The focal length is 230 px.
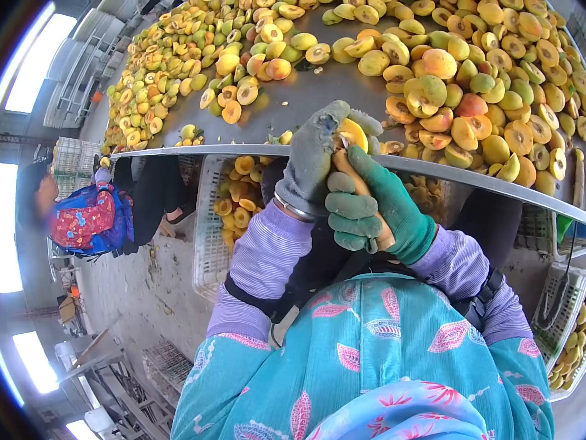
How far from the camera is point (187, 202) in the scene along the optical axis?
46.59 inches

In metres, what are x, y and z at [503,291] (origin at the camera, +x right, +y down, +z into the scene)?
(0.272, 0.094, 0.187)

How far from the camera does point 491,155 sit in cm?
26.7

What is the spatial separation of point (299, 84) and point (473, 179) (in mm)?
427

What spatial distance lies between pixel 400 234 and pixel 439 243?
5.4 centimetres

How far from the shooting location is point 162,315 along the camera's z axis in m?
1.34

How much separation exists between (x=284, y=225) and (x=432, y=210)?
450 mm

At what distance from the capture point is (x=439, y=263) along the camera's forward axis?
0.725 feet

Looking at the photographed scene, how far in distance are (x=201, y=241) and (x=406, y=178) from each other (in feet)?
2.44

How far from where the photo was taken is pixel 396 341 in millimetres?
187

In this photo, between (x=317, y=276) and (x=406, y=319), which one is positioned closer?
(x=406, y=319)

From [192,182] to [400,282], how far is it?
4.041 ft

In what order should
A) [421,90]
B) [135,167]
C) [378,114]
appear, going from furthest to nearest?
[135,167] → [378,114] → [421,90]

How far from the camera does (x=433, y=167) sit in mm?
297

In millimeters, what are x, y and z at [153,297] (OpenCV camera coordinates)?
(-1065, 565, 1389)

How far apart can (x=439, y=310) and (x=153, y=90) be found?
109.4 centimetres

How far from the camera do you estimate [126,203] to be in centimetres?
86.5

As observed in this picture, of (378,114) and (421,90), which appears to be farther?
(378,114)

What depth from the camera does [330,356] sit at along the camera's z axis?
0.594 feet

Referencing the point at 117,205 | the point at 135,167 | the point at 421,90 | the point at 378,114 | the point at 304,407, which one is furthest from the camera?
the point at 135,167

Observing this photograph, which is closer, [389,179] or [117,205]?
[389,179]

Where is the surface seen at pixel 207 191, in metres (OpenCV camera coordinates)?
(-0.324, -0.108, 0.805)

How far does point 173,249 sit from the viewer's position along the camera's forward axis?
50.96 inches
